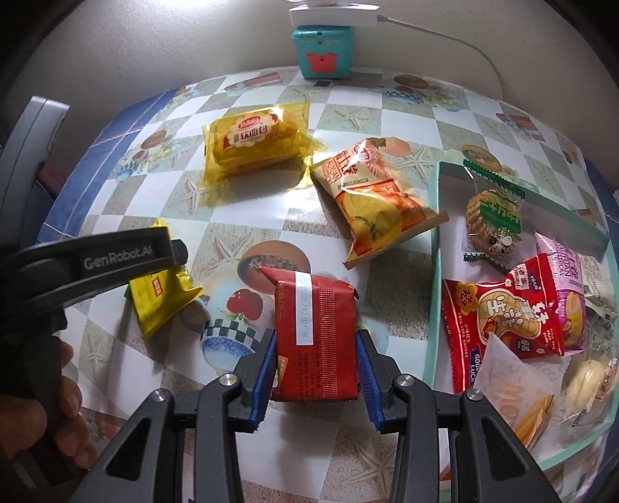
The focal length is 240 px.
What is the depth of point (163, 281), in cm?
14.1
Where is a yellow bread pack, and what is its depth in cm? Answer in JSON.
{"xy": [255, 137], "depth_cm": 16.8}
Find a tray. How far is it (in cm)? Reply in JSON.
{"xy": [435, 271], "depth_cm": 12.9}
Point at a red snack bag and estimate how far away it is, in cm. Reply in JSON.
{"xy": [503, 321], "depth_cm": 10.1}
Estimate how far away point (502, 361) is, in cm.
8.8
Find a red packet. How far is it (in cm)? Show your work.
Position in the image: (315, 341)
Endpoints: (275, 334), (355, 333)
Span in pixels = sqrt((355 - 275)^2 + (334 - 333)^2) = 80 px
True span ≈ 3.8 cm
Depth = focal length * true span / span in pixels = 240 * 3.8 / 80 = 11.4 cm
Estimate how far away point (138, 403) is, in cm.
13.3
